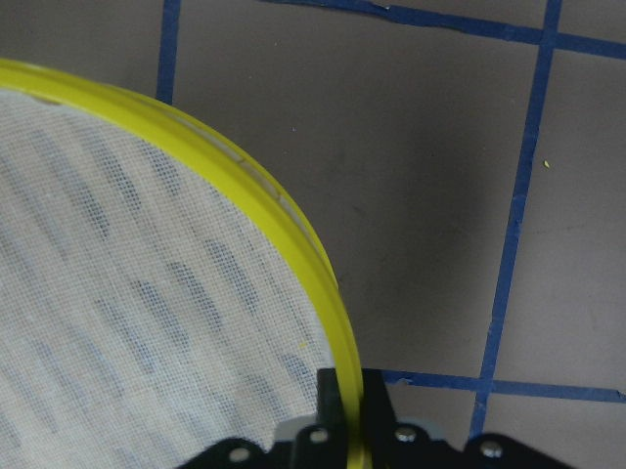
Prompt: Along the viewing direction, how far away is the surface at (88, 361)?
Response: 6.7 inches.

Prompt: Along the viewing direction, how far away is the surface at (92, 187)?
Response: 6.1 inches.

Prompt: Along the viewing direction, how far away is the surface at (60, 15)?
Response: 10.6 inches.

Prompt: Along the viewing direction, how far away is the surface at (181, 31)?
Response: 10.8 inches.

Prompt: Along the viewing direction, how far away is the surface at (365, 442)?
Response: 5.4 inches.

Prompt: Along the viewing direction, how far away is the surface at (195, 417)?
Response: 6.7 inches.

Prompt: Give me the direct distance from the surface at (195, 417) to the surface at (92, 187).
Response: 3.6 inches.

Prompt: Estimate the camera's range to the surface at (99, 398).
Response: 6.8 inches.

